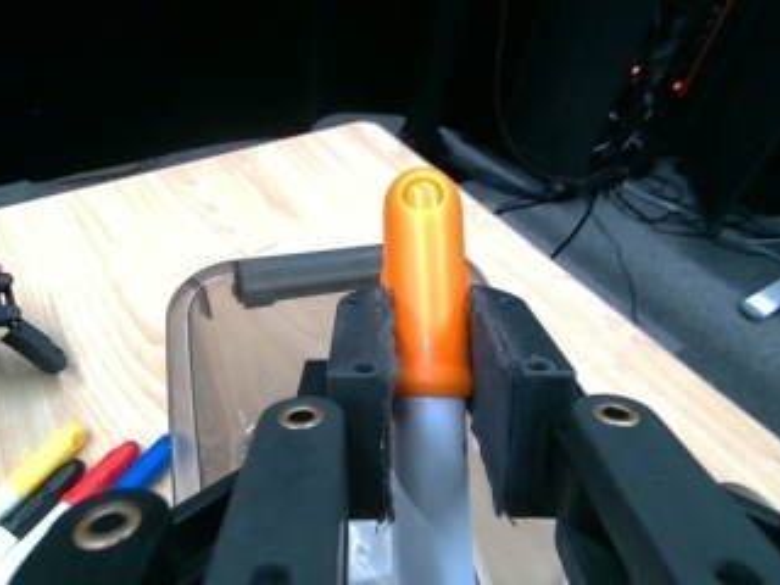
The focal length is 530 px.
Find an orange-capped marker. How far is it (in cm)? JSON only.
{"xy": [425, 276], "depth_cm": 10.8}
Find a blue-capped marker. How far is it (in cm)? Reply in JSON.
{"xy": [142, 474], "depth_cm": 30.5}
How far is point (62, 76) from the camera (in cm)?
108.7
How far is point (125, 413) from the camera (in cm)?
34.5
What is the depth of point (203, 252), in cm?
46.1
